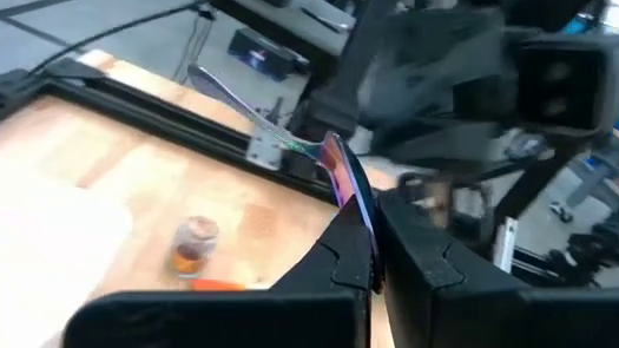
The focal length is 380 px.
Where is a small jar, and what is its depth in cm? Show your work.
Position in the image: (195, 241)
Opposite edges: (183, 278), (203, 217)
Apparent span = sqrt((203 - 183)^2 + (278 - 217)^2) = 64 px
Actual span ≈ 6.6 cm
Depth = focal length * actual span / apparent span = 380 * 6.6 / 64 = 39.2 cm
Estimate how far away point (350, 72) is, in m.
0.549
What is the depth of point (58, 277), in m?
0.253
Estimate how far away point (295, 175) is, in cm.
60.0
